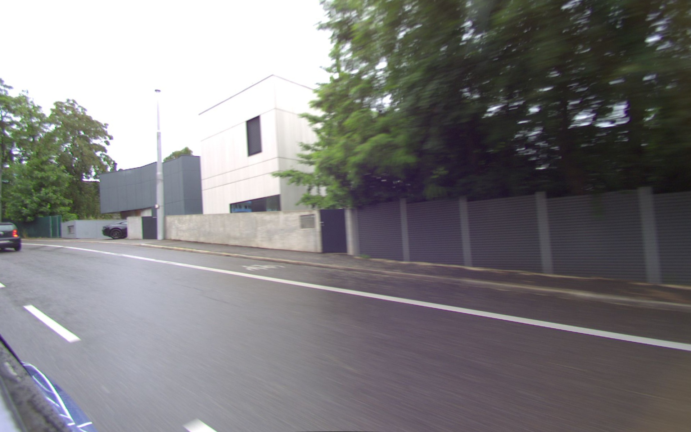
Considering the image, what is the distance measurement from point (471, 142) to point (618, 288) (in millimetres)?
4526

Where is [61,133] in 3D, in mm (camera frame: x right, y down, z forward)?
(-32111, -9067, 41333)

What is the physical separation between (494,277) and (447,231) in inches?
87.2

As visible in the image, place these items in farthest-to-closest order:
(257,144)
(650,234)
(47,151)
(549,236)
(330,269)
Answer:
(47,151)
(257,144)
(330,269)
(549,236)
(650,234)

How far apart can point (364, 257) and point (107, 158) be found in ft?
134

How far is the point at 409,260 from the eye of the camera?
10339 mm

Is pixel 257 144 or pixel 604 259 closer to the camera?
pixel 604 259

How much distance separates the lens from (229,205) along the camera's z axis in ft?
63.1

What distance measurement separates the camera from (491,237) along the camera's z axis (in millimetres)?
8803

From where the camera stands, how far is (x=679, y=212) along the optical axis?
666 cm

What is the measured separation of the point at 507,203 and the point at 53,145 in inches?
1546

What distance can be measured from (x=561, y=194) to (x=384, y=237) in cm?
470

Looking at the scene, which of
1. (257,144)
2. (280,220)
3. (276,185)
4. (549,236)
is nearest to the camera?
(549,236)

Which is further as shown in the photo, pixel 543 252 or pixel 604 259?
pixel 543 252

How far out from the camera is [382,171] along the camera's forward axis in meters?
11.2

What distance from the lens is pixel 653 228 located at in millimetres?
6836

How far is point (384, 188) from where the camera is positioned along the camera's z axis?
35.4 feet

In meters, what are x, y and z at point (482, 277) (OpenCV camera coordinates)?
(3.20, 1.37, 8.05)

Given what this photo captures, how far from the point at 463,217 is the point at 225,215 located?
1109 cm

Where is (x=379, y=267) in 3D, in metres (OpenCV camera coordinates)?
(1.01, 1.33, 9.34)

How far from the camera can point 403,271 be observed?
28.4 feet

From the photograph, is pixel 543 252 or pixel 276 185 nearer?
pixel 543 252

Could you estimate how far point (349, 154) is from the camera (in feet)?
30.4
